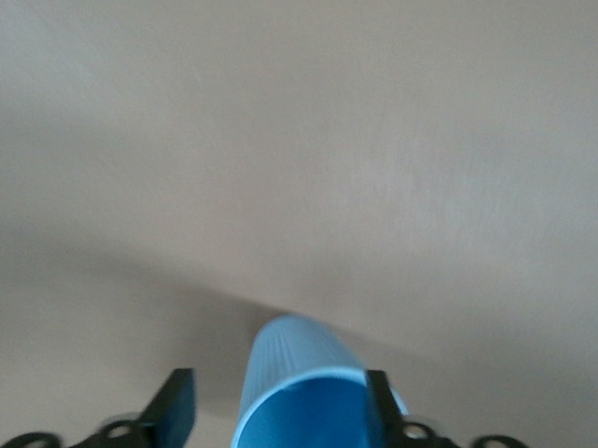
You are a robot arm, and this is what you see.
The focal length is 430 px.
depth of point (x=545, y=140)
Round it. 0.28 m.
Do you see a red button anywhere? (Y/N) N.
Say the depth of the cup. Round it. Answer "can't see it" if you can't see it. 0.26 m.
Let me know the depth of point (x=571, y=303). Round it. 0.30 m.
